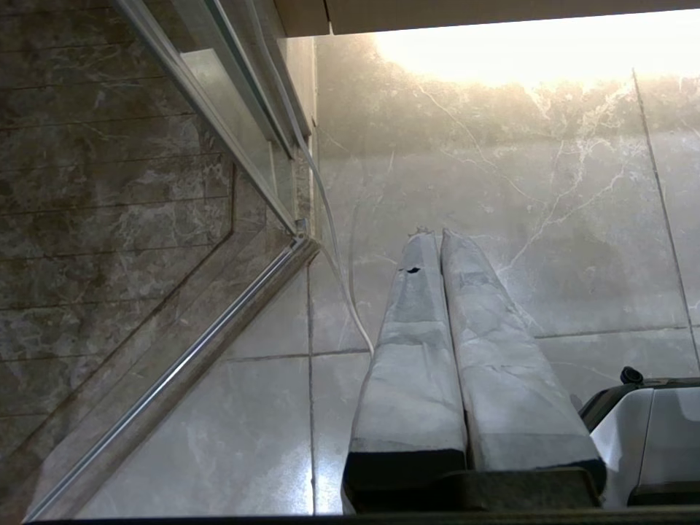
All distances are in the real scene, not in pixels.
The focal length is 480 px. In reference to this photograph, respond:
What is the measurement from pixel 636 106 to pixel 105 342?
3.078 feet

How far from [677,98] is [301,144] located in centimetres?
65.1

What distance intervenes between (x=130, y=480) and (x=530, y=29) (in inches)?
37.08

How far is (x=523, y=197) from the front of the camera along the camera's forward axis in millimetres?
754

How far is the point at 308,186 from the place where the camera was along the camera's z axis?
2.513 ft

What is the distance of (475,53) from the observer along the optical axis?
834mm

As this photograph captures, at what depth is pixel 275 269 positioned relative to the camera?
72.4 centimetres

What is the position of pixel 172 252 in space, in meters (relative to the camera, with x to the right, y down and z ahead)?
(-0.277, -0.014, 0.762)

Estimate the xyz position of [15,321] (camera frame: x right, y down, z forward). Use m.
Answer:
(-0.502, 0.091, 0.754)

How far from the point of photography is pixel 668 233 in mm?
710

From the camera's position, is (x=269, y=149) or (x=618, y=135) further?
(x=618, y=135)

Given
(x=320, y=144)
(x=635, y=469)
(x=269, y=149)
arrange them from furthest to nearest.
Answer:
(x=320, y=144) > (x=269, y=149) > (x=635, y=469)

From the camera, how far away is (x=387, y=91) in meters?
0.834

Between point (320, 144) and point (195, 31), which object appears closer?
point (195, 31)

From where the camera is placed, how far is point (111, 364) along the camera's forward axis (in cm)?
71.7

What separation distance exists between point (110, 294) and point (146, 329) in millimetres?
83

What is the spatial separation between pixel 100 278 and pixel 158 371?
0.181 m

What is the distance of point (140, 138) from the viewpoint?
0.828 metres

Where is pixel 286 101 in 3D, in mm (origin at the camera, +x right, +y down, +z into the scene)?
(-90, -224, 672)

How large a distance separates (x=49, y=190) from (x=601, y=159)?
0.910 meters

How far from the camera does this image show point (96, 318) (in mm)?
739

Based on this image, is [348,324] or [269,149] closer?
[269,149]

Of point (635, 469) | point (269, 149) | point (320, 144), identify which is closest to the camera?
point (635, 469)
